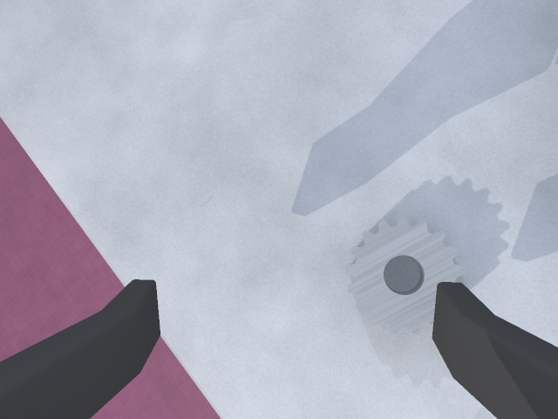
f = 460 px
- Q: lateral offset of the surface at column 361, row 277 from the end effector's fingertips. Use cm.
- Approximately 2 centimeters to the right.
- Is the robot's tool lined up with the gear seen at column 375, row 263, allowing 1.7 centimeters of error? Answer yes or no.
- No
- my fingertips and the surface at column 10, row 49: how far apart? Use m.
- 0.19 meters away.
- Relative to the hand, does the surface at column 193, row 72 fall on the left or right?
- For the surface at column 193, row 72, it's left.
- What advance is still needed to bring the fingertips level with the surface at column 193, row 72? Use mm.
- Around 78 millimeters forward.
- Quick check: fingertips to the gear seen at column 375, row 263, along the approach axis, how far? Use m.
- 0.02 meters more.
